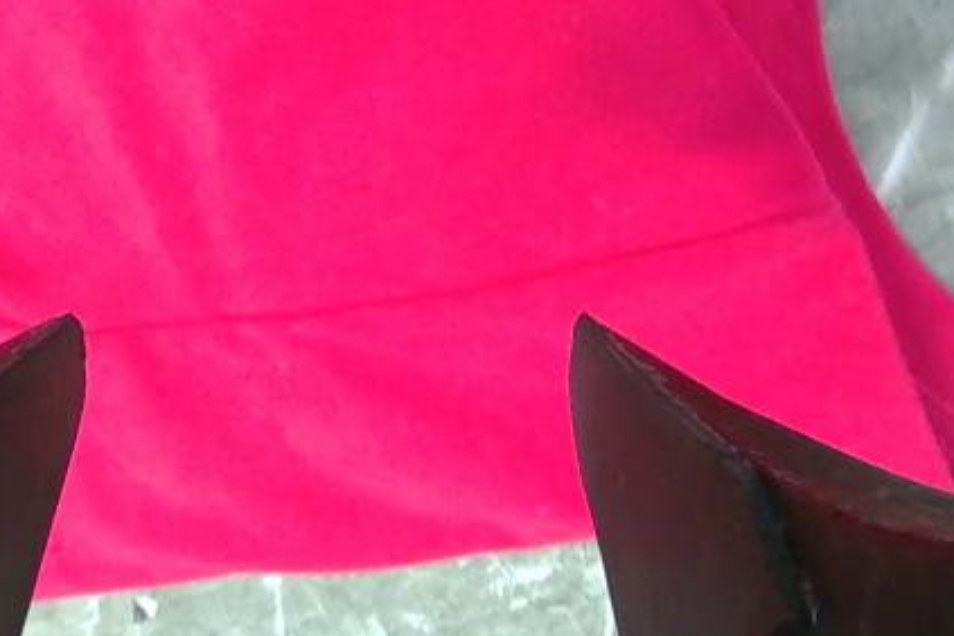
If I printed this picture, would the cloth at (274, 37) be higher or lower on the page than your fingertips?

Higher.

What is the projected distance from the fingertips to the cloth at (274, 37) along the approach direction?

Approximately 3.1 inches.

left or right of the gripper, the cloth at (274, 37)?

Left.

